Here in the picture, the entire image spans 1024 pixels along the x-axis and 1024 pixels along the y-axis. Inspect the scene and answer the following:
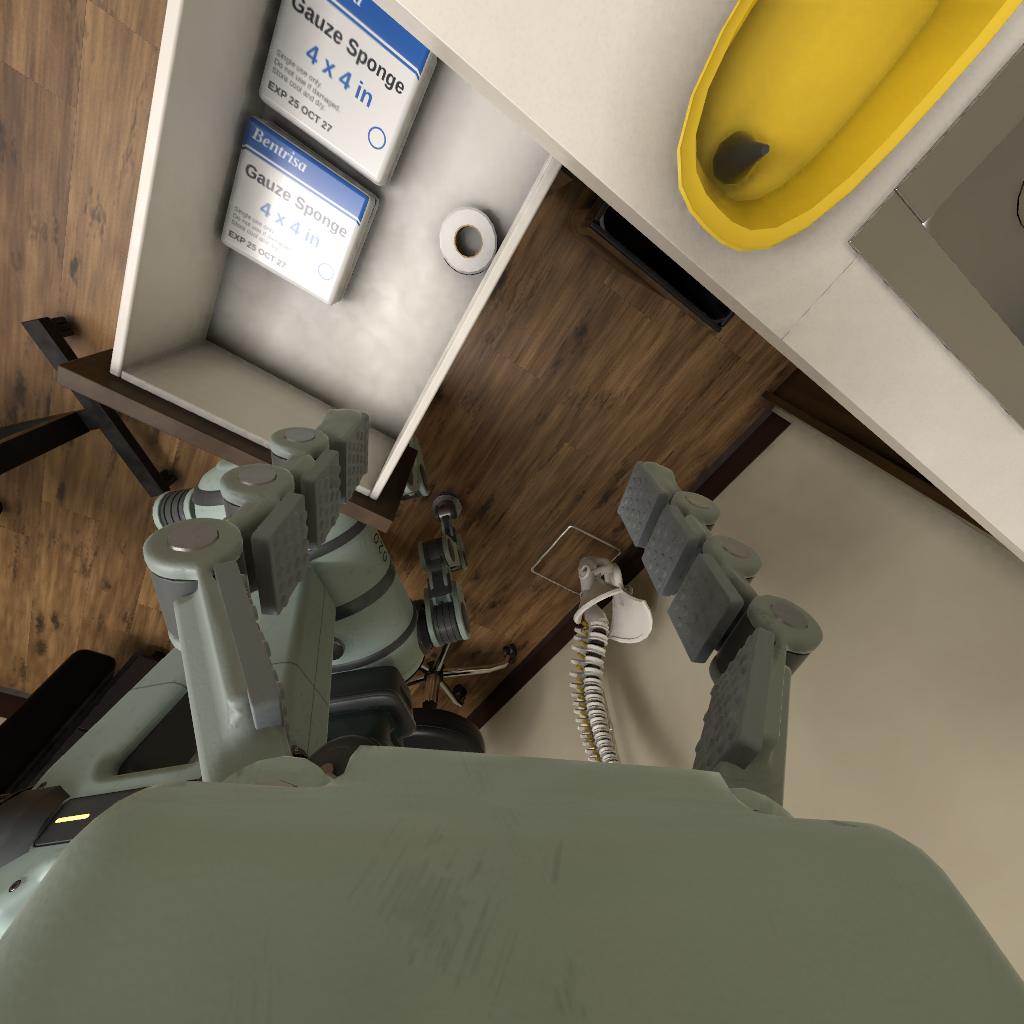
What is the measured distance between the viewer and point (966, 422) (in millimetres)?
329

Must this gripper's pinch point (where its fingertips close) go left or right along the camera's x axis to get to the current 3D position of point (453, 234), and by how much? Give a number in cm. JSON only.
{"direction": "left", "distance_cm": 4.9}

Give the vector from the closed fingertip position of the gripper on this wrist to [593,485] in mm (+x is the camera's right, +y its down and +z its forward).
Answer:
(255, -70, 1193)

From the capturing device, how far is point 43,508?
1.322 meters

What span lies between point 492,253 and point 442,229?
0.155ft

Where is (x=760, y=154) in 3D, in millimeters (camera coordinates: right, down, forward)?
(120, -173, 210)

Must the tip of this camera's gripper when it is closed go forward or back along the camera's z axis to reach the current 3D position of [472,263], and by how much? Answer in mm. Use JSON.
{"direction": "forward", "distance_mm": 249}

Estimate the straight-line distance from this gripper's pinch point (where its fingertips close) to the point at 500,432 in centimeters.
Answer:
111.0

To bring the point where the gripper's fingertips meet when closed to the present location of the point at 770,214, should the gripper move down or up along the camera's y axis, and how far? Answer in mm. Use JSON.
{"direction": "up", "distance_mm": 149}

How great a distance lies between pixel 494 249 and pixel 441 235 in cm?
4.8

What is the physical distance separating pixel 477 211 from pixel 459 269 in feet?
0.157

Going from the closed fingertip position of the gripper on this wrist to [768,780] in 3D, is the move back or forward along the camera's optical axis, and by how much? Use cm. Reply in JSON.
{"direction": "back", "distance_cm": 8.0}

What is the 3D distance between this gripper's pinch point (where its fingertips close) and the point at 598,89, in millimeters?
222

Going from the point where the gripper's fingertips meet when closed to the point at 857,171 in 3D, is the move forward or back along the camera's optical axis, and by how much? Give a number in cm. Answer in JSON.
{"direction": "forward", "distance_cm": 6.5}

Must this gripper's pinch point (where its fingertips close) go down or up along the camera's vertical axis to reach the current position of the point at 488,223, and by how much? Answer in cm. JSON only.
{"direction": "up", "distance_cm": 24.2}

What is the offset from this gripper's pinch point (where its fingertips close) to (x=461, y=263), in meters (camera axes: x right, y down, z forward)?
(-0.043, -0.216, 0.248)

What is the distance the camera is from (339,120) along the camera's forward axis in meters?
0.334

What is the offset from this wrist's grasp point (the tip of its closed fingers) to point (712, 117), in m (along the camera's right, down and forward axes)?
(0.108, -0.195, 0.078)

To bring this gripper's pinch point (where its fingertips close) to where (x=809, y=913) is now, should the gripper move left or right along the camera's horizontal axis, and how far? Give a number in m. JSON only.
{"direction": "right", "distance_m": 0.029}

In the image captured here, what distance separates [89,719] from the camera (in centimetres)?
136.7
